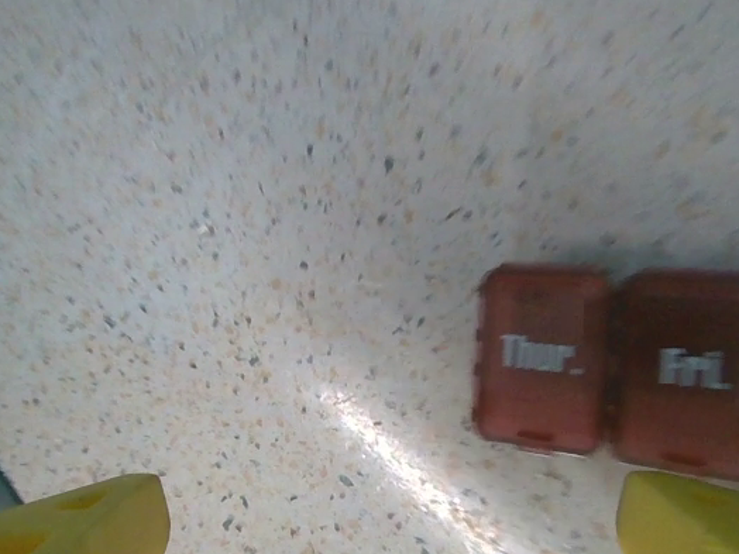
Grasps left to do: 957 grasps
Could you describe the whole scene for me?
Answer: Two reddish-brown pill boxes labelled with days of the week sit side by side on a pale speckled surface. A bright streak of reflected light runs across the surface, and yellow-green gripper fingertips poke in at the bottom corners. The picture is slightly blurry.
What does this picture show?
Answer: It shows a robot gripper's view of a speckled countertop-like surface with two dark red day-labelled pill compartments on it.
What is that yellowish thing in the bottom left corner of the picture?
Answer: It is one of the gripper's fingertips.
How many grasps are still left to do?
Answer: 957 grasps
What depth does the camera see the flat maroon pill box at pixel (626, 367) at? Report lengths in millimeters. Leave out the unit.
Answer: 112
